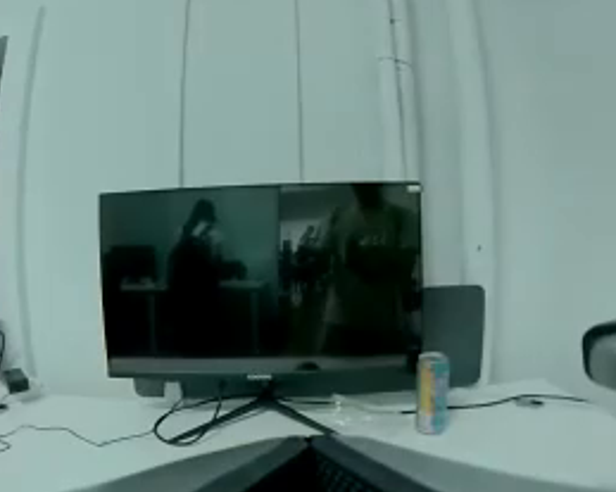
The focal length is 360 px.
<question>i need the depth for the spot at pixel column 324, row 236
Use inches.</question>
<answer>25.0 in.</answer>
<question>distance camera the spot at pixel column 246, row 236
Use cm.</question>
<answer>63.3 cm.</answer>
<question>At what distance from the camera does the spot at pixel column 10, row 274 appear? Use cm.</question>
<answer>78.5 cm.</answer>
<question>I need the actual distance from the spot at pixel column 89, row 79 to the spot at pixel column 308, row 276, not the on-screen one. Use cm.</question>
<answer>80.4 cm.</answer>
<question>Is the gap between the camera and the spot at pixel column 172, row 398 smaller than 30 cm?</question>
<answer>No.</answer>
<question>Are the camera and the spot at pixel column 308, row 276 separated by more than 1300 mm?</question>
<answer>No.</answer>
